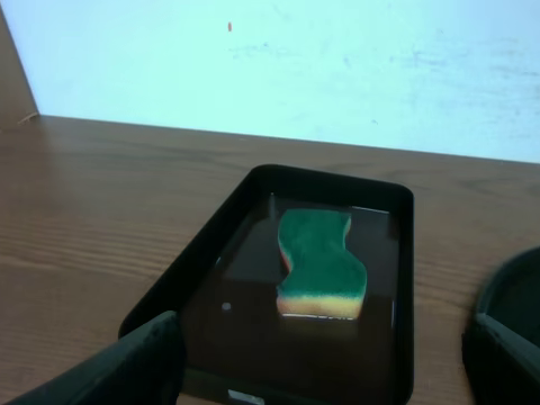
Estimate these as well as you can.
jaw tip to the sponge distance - 19.4 cm
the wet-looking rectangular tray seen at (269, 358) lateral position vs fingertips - left: 4.0 cm
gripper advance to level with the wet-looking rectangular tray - 11.7 cm
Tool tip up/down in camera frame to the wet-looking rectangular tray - down
